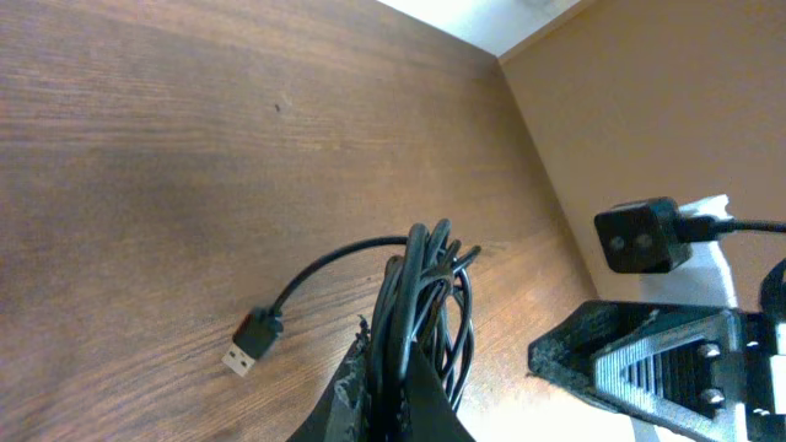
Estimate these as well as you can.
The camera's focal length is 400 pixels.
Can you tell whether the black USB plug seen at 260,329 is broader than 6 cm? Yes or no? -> No
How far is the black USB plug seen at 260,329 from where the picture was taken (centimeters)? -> 28.4
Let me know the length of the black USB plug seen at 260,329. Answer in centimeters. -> 4.5
